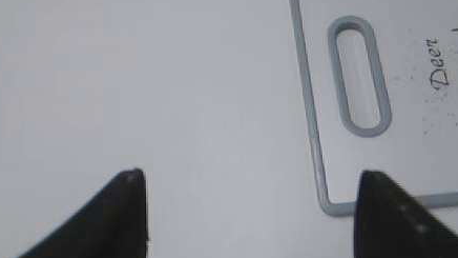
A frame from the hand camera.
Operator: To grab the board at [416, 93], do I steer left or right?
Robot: right
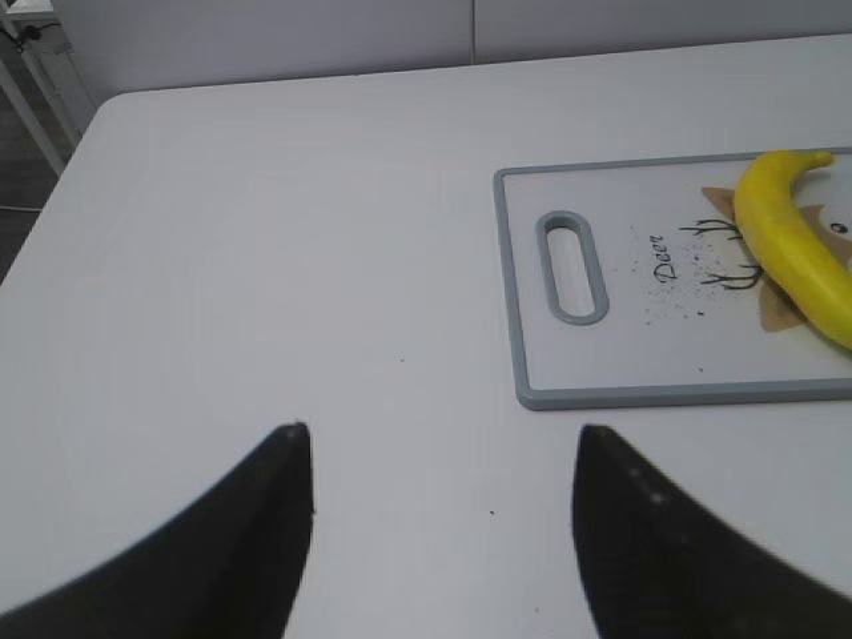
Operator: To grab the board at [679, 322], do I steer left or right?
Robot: right
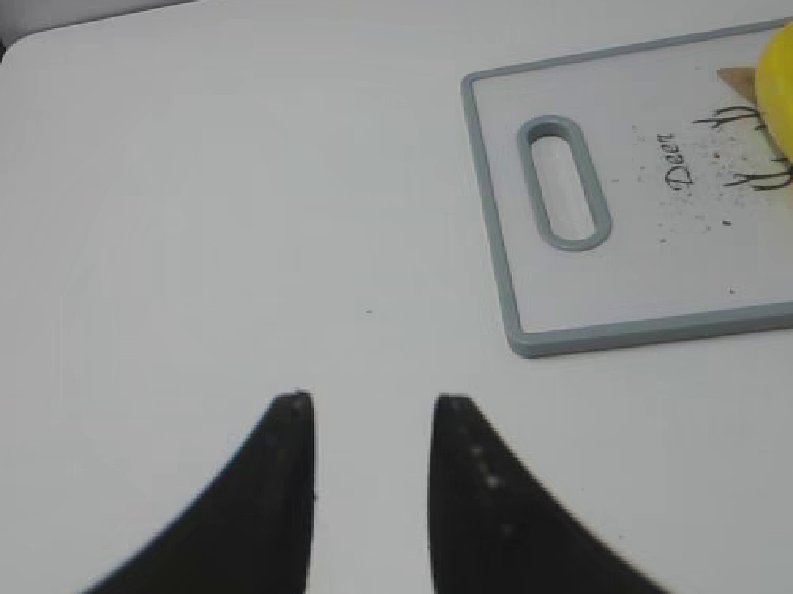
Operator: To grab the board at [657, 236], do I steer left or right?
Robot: right
